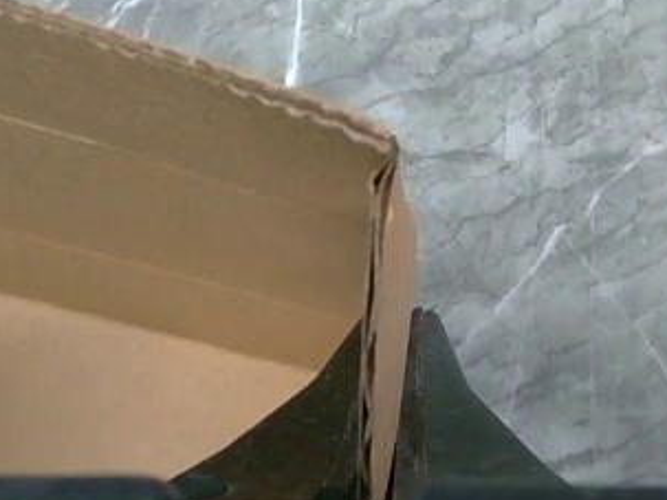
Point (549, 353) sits 23.6 centimetres from the camera.
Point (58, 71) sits 12.2 centimetres from the camera.
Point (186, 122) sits 12.3 centimetres from the camera.
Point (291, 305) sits 18.5 centimetres from the camera.
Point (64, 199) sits 16.4 centimetres from the camera.
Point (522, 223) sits 24.5 centimetres from the camera.
